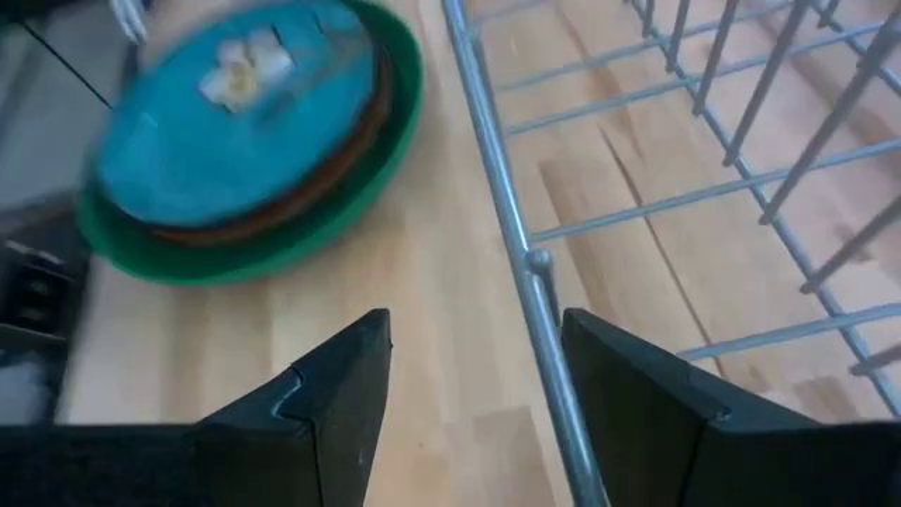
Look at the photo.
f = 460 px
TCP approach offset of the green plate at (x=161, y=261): 15.2 centimetres
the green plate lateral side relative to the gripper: Left
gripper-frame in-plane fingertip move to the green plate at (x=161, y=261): Left by 17.9 centimetres, then down by 4.4 centimetres
